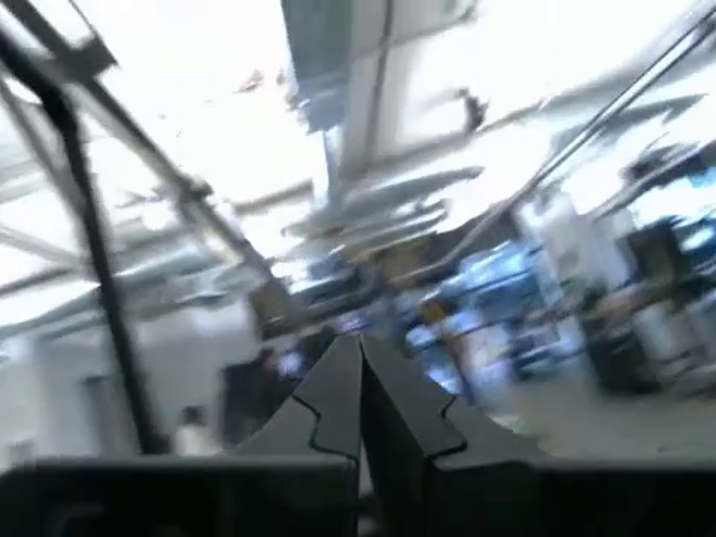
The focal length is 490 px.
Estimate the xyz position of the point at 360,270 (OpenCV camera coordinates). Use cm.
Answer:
(1.1, 2.5, 502.7)

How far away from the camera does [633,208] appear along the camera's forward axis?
14.233 feet

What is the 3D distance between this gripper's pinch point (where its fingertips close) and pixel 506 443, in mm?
50

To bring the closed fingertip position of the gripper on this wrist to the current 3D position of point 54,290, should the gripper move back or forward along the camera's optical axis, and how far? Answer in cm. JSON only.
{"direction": "forward", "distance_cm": 399.7}

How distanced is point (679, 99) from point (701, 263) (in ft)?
4.395

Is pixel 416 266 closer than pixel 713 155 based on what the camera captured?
No

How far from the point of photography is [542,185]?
4708mm

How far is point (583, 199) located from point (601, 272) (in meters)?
0.673

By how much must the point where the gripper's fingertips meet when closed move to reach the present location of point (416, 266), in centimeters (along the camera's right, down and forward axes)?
(59.2, -4.1, 495.4)

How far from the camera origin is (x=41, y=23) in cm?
117.0

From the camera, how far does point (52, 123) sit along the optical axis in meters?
0.700

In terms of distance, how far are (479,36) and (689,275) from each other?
8.727 feet

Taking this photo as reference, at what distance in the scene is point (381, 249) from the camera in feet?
16.616

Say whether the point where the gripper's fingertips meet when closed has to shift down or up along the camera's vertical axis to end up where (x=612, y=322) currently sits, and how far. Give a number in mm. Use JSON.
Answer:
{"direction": "down", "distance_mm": 464}

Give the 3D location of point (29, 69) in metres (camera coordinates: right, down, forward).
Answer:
(-0.486, -0.295, 0.673)

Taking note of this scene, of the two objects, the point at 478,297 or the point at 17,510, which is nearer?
the point at 17,510

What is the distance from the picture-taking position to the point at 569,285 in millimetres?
4642

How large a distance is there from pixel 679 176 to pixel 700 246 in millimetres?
593

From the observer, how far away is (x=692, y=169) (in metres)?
4.120

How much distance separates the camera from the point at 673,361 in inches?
165.81

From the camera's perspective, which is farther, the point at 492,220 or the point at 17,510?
the point at 492,220

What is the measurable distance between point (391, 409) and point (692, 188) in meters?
4.904

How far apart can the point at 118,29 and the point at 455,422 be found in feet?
8.439

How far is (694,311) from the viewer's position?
13.578 ft

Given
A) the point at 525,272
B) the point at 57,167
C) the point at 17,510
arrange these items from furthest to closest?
the point at 525,272 > the point at 57,167 > the point at 17,510

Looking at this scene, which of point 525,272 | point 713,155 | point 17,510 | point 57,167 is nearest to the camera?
point 17,510

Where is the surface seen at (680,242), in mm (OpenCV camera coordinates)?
(2637, -213, 4175)
